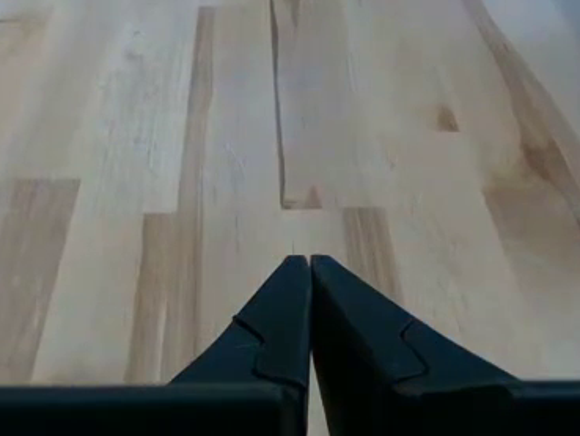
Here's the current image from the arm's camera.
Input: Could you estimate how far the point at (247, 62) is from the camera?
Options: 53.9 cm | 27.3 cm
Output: 27.3 cm
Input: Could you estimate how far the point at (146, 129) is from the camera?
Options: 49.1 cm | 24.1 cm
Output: 24.1 cm
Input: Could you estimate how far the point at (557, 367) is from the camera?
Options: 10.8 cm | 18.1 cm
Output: 18.1 cm
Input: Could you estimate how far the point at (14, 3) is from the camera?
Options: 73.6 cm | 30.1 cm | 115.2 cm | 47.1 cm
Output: 30.1 cm
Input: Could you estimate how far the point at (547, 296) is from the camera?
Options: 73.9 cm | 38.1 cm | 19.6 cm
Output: 19.6 cm
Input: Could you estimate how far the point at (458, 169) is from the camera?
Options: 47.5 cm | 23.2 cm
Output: 23.2 cm
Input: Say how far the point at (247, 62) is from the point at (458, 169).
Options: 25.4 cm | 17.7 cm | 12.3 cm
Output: 12.3 cm
